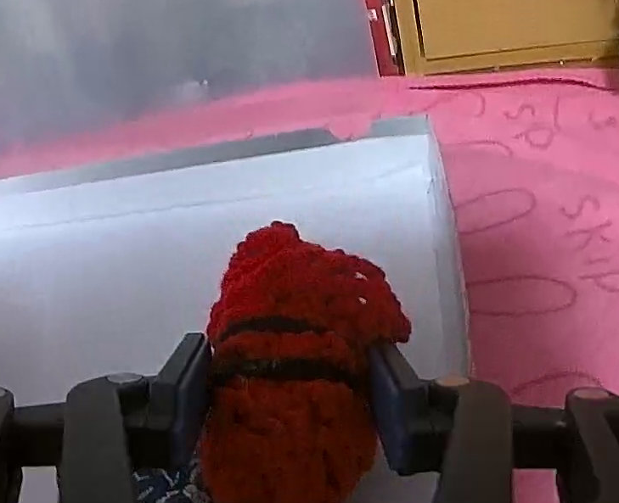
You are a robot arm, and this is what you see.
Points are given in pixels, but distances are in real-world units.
Q1. How far would I have to move to get from the point at (163, 73) to the point at (378, 219) in a straight line?
A1. Approx. 19.4 cm

Q2. Is the point at (266, 447) more in the foreground than the point at (447, 13)?
A2. Yep

Q3. Find the distance between the point at (582, 304) and the point at (616, 271).
A3. Approx. 2.3 cm

Q4. Identify the one closer to the camera: the point at (102, 52) or the point at (582, 304).
A4. The point at (582, 304)

Q5. Who's farther from the camera here, the point at (616, 271) or the point at (378, 219)?
A5. The point at (378, 219)

